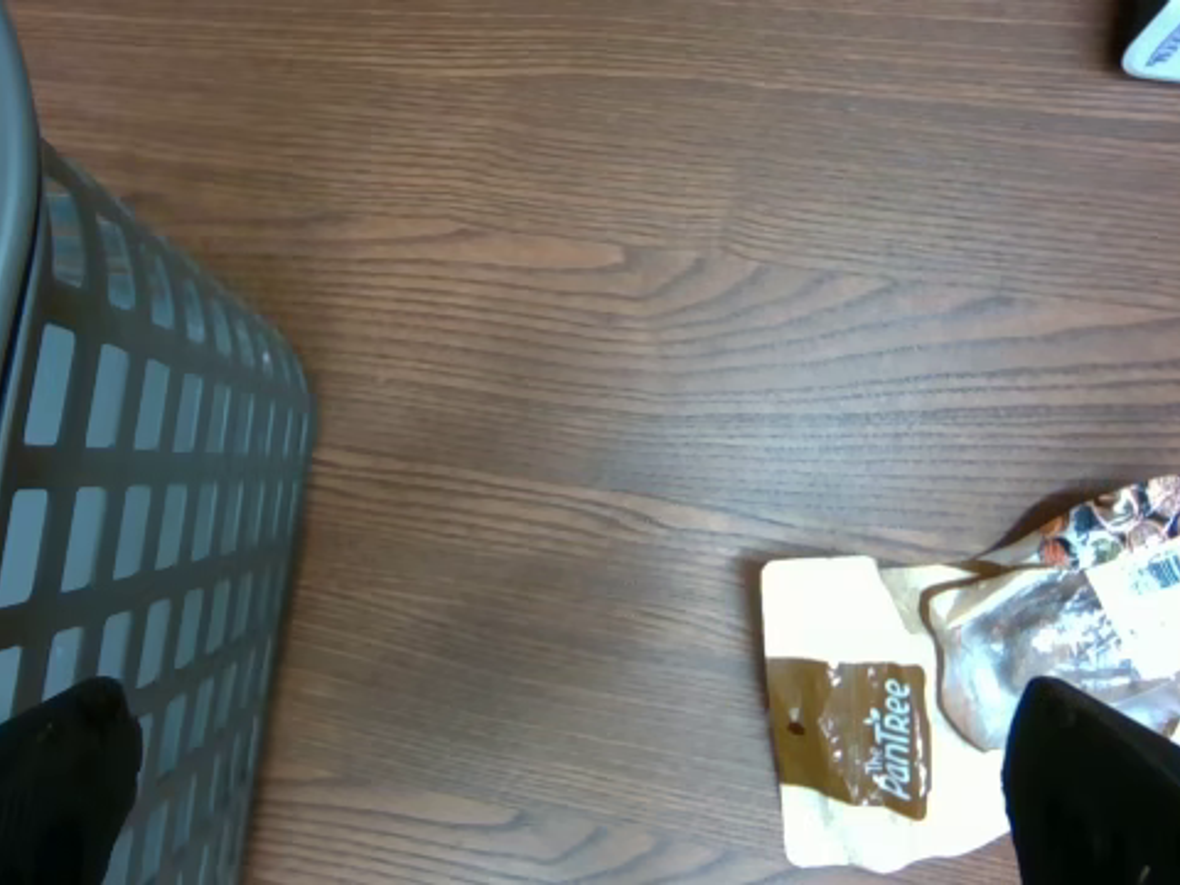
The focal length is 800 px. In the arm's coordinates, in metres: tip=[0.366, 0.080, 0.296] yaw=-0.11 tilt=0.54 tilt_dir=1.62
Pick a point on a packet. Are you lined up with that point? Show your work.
Packet: at (1109, 605)
Where the gripper would land: (587, 560)
Gap right in the picture: about 0.221 m
Gap up in the picture: about -0.013 m
Picture right, in the arm's axes = (cos(yaw), sin(yaw)) = (cos(-0.11), sin(-0.11)) = (0.994, -0.110)
Picture up, in the arm's axes = (-sin(yaw), cos(yaw)) = (0.110, 0.994)
Move = gap right * picture right + gap up * picture up = 0.221 * (0.994, -0.110) + (-0.013) * (0.110, 0.994) = (0.218, -0.037) m
New position = tip + move = (0.366, 0.080) + (0.218, -0.037) = (0.584, 0.043) m
Distance to move = sqrt(0.218^2 + (-0.037)^2) = 0.221 m
Lined up (within 0.02 m)? 0.221 >= 0.02, so no
